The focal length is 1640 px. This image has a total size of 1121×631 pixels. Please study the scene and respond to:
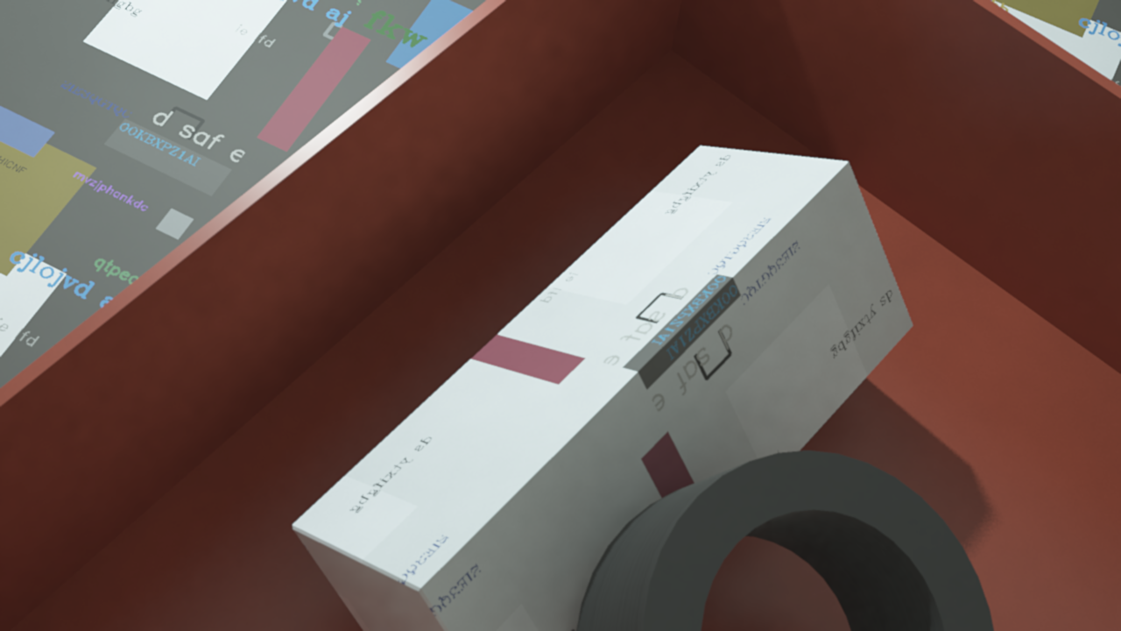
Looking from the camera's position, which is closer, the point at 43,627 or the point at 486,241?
the point at 43,627

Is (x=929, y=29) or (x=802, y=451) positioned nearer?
(x=802, y=451)

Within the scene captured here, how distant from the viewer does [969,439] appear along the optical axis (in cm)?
58.2

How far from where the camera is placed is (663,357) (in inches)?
18.99

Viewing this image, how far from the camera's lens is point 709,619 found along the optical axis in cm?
54.1

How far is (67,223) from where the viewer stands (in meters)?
0.60

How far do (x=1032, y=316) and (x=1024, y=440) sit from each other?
0.05 meters

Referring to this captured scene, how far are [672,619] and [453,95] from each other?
0.631 ft

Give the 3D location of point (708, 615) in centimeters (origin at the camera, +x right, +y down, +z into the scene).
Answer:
(4.9, 9.9, 54.1)

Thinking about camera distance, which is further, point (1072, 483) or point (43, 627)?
point (1072, 483)

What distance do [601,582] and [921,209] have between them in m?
0.23

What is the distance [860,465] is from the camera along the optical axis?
461 millimetres

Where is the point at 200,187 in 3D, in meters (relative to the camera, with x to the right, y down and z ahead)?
(-0.135, -0.048, 0.615)

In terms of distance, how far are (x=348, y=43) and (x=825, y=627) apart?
11.63 inches

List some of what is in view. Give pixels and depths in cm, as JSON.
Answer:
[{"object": "box", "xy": [616, 396], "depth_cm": 47.3}]

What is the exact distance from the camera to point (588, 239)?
2.010 feet

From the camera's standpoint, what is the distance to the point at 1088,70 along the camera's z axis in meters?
0.52

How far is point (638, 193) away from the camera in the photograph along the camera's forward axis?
0.62 m
